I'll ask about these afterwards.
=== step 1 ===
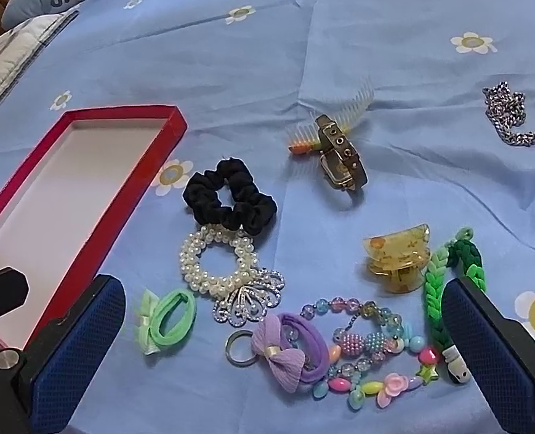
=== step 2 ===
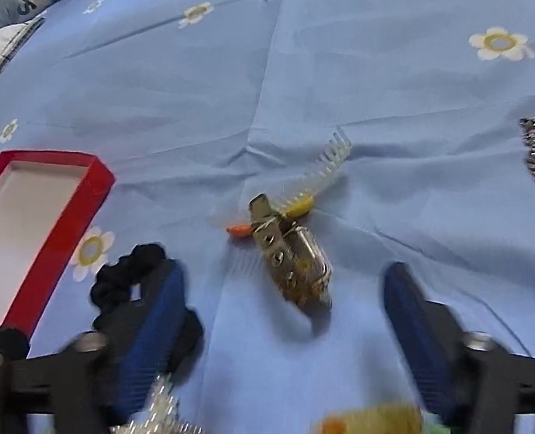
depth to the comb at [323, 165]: 223 mm
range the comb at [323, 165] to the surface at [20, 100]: 520 mm
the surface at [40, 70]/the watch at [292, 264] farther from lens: The surface at [40, 70]
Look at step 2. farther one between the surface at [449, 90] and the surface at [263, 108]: The surface at [263, 108]
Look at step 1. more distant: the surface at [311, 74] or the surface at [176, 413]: The surface at [311, 74]
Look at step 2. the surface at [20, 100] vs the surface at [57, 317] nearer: The surface at [57, 317]
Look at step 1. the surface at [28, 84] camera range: 641 mm
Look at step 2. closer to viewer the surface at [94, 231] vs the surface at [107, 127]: The surface at [94, 231]
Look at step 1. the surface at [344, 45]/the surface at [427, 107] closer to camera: The surface at [427, 107]
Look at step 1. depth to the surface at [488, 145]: 255 mm
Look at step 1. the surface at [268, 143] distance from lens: 332 mm
